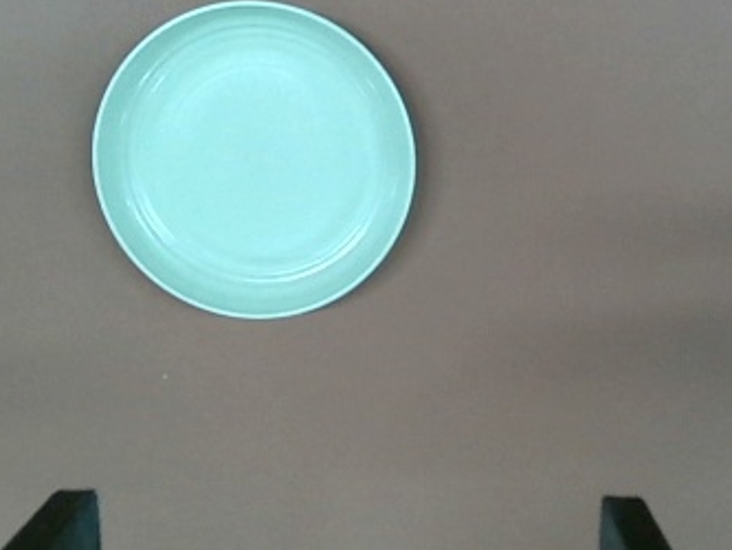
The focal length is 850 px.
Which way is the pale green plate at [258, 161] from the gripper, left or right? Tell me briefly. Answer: The pale green plate at [258, 161] is positioned to the gripper's left.
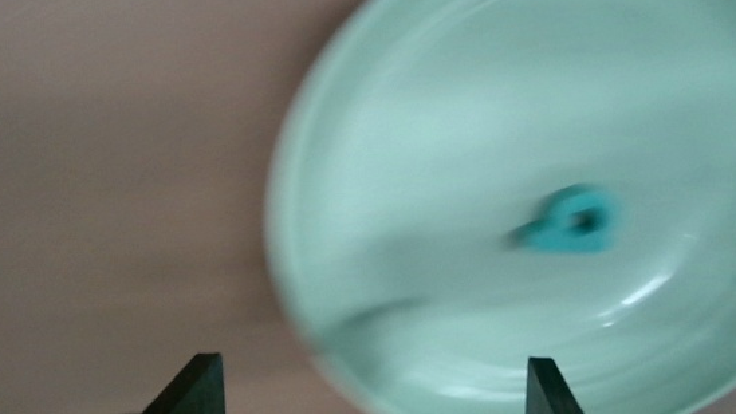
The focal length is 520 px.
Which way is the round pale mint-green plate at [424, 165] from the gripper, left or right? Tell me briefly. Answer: The round pale mint-green plate at [424, 165] is positioned to the gripper's right.
